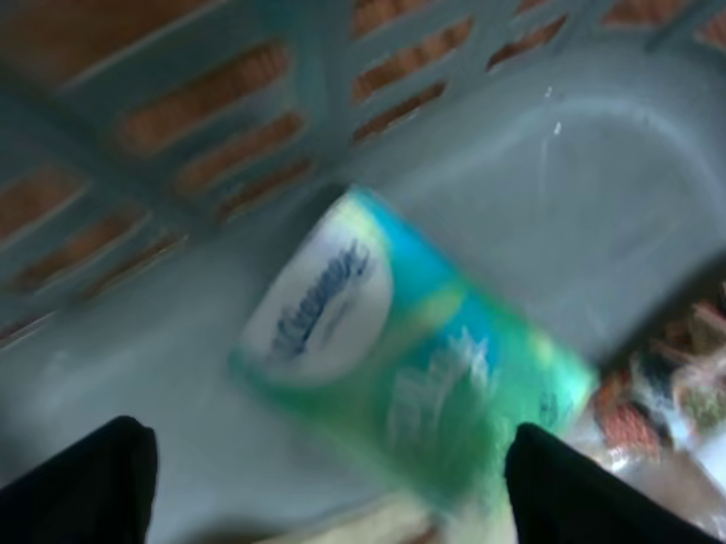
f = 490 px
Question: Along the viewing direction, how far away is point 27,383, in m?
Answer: Around 0.133 metres.

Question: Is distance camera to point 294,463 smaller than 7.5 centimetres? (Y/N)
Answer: N.

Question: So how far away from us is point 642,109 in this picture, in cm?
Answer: Around 14.3 centimetres.

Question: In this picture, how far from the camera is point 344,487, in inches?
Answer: Around 5.4 inches.

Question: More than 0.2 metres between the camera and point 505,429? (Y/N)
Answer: N.

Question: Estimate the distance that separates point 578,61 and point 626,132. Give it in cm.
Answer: Around 2.6 centimetres.

